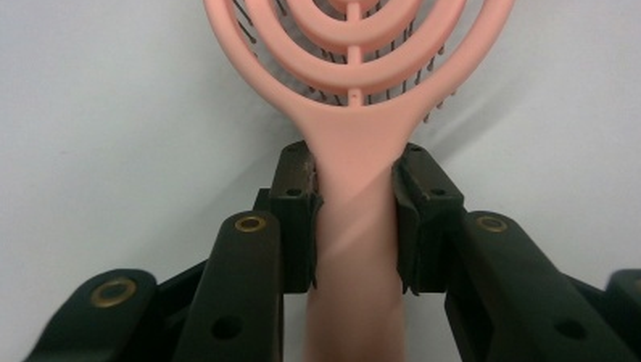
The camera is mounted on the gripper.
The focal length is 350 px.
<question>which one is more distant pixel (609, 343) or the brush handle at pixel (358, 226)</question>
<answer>the brush handle at pixel (358, 226)</answer>
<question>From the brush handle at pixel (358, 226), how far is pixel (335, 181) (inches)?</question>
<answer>0.5 inches</answer>
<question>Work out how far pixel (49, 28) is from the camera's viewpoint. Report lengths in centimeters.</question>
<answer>12.7 centimeters</answer>
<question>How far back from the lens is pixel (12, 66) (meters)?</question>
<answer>0.126 meters</answer>
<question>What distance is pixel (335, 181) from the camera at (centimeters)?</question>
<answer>8.0 centimeters</answer>
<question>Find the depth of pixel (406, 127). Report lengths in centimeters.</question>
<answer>7.9 centimeters</answer>
